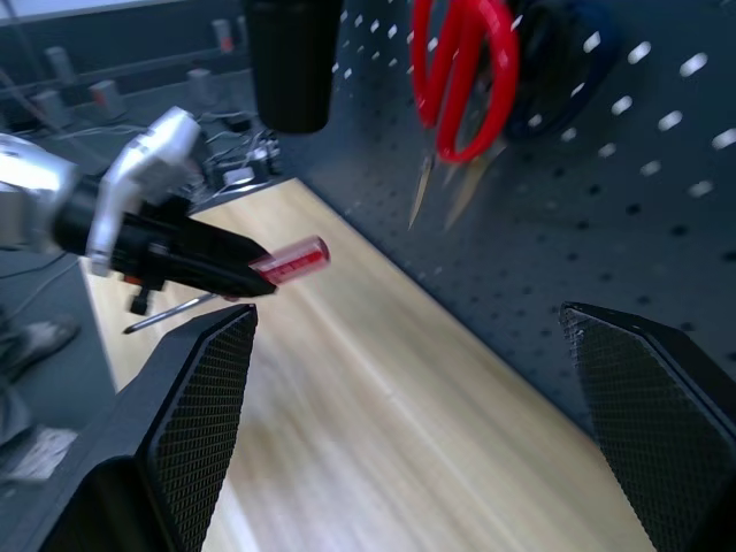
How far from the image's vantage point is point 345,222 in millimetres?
555

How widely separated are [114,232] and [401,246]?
0.27 m

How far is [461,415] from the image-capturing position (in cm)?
35.4

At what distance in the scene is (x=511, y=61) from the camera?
18.8cm

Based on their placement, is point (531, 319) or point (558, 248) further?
point (531, 319)

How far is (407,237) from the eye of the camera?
1.465 feet

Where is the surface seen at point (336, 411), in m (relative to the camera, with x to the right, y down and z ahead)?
(-0.021, 0.108, 0.363)

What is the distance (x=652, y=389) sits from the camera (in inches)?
2.86

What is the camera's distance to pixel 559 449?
12.93 inches

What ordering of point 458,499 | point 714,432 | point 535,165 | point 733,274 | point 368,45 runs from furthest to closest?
point 368,45 → point 458,499 → point 535,165 → point 733,274 → point 714,432

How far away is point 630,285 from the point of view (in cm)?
24.9

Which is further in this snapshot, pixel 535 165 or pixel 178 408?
pixel 535 165

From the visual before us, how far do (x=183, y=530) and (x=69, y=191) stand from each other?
267mm

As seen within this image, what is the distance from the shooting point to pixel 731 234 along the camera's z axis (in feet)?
0.64

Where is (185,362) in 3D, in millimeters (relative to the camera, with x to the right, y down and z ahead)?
(-28, 14, 72)

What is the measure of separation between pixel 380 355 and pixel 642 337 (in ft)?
1.09

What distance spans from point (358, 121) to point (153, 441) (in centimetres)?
41.2

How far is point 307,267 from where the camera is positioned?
1.093ft

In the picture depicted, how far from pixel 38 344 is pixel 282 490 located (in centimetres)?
123.3

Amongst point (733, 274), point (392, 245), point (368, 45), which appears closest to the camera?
point (733, 274)

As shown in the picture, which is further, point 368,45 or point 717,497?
point 368,45

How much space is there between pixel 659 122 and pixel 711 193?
3.8cm

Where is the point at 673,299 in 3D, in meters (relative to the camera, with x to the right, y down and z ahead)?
(0.160, 0.012, 0.231)
